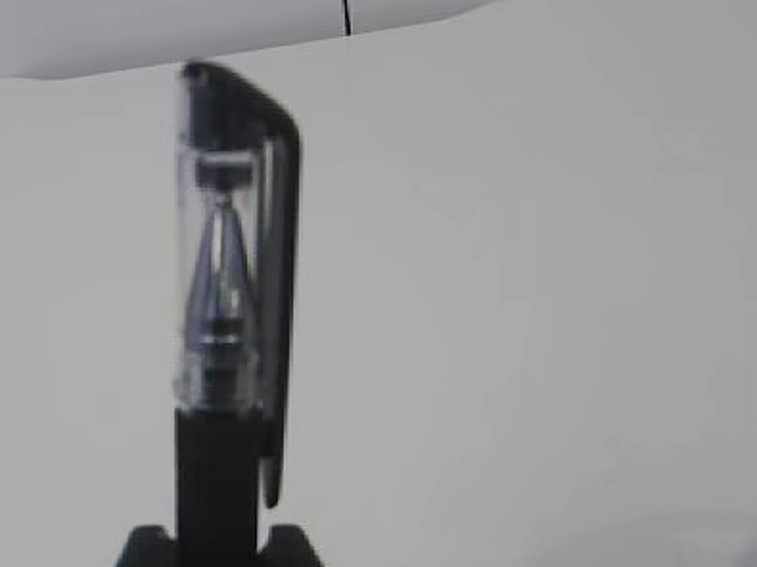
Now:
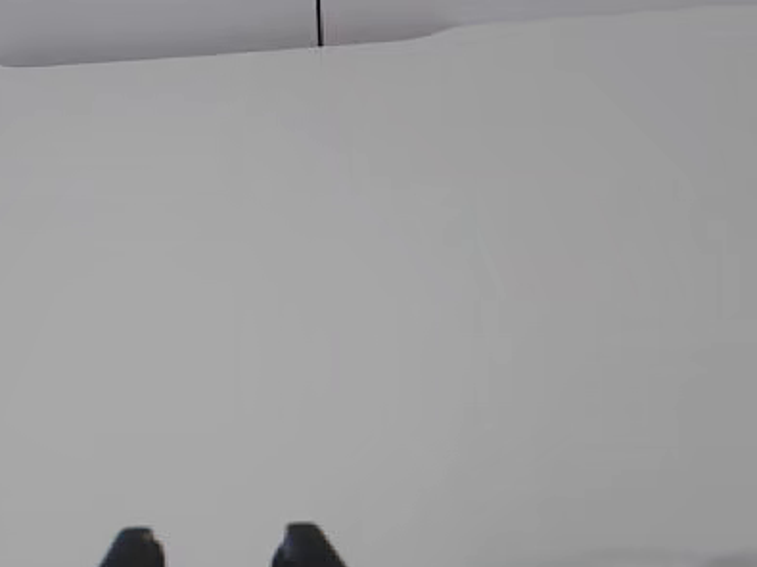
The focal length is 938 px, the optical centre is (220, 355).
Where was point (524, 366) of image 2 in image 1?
[569, 341]
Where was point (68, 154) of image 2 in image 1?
[105, 161]
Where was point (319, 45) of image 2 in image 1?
[346, 33]
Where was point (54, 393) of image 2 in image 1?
[108, 395]
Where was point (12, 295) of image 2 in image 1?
[61, 303]
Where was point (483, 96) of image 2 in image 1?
[515, 72]
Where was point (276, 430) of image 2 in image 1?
[326, 418]
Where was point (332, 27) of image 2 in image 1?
[358, 13]
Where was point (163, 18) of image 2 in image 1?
[190, 19]
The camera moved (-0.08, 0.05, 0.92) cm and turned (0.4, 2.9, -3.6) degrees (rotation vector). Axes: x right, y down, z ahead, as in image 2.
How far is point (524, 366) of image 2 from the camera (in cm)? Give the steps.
Match in image 1: (569, 341)
Lens distortion: small
Without the rotation = (569, 341) rotated by (-0.4, -2.9, 3.6) degrees = (516, 368)
Shift in x = 516 - 524 = -8 px, too small to triangulate
Estimated depth ~ 40.6 cm
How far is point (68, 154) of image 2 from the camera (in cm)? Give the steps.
Match in image 1: (105, 161)
Lens distortion: small
Without the rotation = (105, 161) rotated by (-0.4, -2.9, 3.6) degrees = (69, 158)
Shift in y = 158 - 154 = 4 px, too small to triangulate
Estimated depth ~ 62.3 cm
